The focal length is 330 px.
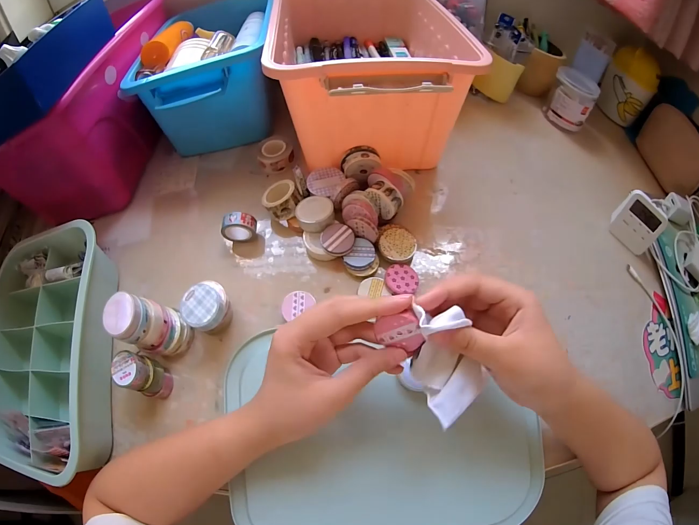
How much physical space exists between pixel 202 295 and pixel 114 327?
90 millimetres

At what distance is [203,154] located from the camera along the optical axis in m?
0.435

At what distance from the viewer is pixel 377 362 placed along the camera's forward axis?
0.219m

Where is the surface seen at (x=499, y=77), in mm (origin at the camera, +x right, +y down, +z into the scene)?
(252, -313, 451)

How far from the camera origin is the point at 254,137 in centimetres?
42.2

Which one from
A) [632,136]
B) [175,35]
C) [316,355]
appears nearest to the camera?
[316,355]

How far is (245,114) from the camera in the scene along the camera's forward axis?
0.378 meters

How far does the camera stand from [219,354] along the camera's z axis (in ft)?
1.008

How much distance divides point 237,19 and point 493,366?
22.22 inches

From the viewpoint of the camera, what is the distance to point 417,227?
377mm

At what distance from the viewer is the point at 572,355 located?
0.302m

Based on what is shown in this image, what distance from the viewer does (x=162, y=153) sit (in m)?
0.446

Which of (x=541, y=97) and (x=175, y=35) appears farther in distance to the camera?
(x=541, y=97)

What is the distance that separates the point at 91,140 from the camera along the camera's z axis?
281mm

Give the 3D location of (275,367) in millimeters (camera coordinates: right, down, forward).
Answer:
(-50, 71, 214)

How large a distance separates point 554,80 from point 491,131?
0.641 feet

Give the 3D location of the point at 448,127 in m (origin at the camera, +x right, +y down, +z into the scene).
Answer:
(0.112, -0.154, 0.341)

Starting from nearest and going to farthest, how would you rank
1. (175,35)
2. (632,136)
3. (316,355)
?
(316,355) < (175,35) < (632,136)

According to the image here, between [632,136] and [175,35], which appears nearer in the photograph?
[175,35]

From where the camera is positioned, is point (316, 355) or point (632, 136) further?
point (632, 136)

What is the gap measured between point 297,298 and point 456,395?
0.607ft

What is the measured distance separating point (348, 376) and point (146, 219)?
0.354 m

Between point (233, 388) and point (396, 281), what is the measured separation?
0.639 feet
